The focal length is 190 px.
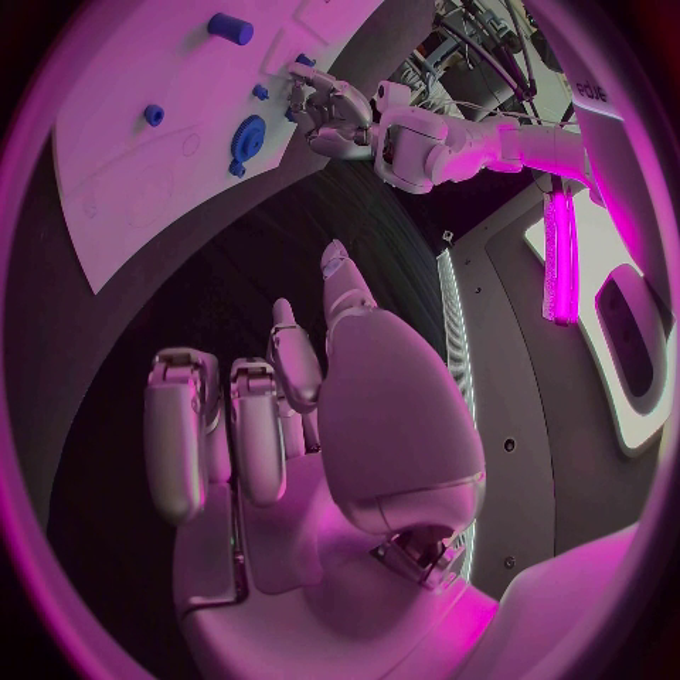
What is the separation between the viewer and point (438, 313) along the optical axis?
1.910 meters

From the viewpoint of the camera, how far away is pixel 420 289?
1.738 m

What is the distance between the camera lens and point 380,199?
189.2 centimetres

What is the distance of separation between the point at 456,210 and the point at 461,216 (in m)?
0.096

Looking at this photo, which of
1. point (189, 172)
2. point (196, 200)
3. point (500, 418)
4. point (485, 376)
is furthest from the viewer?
point (485, 376)

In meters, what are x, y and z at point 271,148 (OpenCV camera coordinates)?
(-0.119, -0.289, 0.279)

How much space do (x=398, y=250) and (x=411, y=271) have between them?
0.695 ft

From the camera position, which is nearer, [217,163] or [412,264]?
[217,163]

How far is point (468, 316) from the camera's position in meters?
1.761

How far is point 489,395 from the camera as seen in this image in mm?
1212

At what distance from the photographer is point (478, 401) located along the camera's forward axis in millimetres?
1278

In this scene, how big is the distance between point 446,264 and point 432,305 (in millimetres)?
1084

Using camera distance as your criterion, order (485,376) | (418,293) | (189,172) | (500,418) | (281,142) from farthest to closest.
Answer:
1. (418,293)
2. (485,376)
3. (500,418)
4. (281,142)
5. (189,172)

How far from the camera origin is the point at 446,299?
214.8 cm

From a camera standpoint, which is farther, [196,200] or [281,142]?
[281,142]

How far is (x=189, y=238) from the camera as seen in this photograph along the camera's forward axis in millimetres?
252

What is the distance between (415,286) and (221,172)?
1760 mm

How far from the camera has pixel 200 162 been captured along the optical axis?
0.162 metres

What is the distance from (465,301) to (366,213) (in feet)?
4.627

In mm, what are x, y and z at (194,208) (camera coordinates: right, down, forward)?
(-215, -161, 221)

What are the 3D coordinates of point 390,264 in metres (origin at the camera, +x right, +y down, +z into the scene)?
(0.453, -0.487, 1.460)

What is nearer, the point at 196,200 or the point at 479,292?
the point at 196,200

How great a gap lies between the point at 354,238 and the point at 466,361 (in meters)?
1.353
